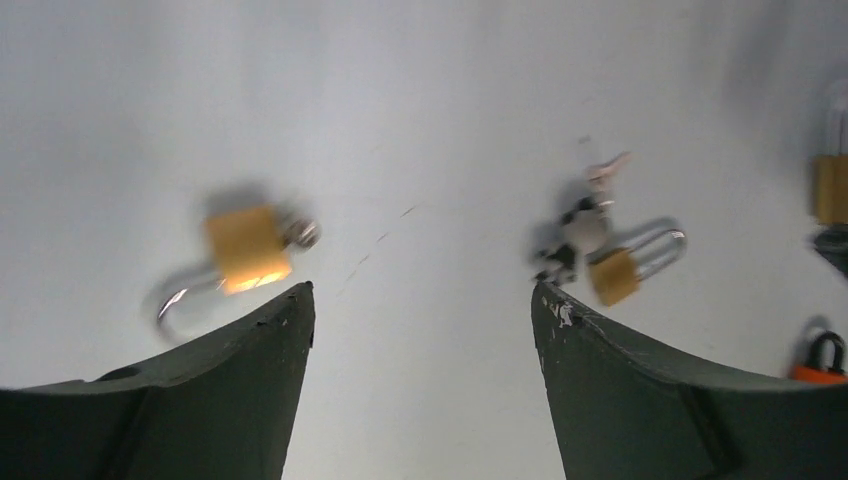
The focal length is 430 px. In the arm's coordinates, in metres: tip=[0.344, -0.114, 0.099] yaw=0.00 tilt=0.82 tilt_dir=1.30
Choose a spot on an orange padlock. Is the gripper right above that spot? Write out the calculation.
Orange padlock: pixel (808, 372)
Where the gripper would land: (380, 262)
Gap right in the image: about 0.324 m
Gap up in the image: about -0.098 m
Image right, in the arm's axes = (cos(yaw), sin(yaw)) = (cos(0.00), sin(0.00)) = (1.000, 0.000)
Image up, in the arm's axes = (-sin(yaw), cos(yaw)) = (0.000, 1.000)
Move = gap right * image right + gap up * image up = 0.324 * (1.000, 0.000) + (-0.098) * (0.000, 1.000) = (0.324, -0.098) m
New position = tip + move = (0.344, -0.114) + (0.324, -0.098) = (0.668, -0.212) m
Distance to move = sqrt(0.324^2 + (-0.098)^2) = 0.338 m
Lined up (within 0.02 m)? 0.338 >= 0.02, so no
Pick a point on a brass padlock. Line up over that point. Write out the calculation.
Brass padlock: pixel (616, 272)
Where the gripper would land: (380, 262)
Gap right in the image: about 0.143 m
Gap up in the image: about -0.011 m
Image right, in the arm's axes = (cos(yaw), sin(yaw)) = (cos(0.00), sin(0.00)) = (1.000, 0.000)
Image up, in the arm's axes = (-sin(yaw), cos(yaw)) = (0.000, 1.000)
Move = gap right * image right + gap up * image up = 0.143 * (1.000, 0.000) + (-0.011) * (0.000, 1.000) = (0.143, -0.011) m
New position = tip + move = (0.344, -0.114) + (0.143, -0.011) = (0.487, -0.125) m
Distance to move = sqrt(0.143^2 + (-0.011)^2) = 0.143 m
Lined up to begin with (within 0.02 m)? 0.143 >= 0.02, so no
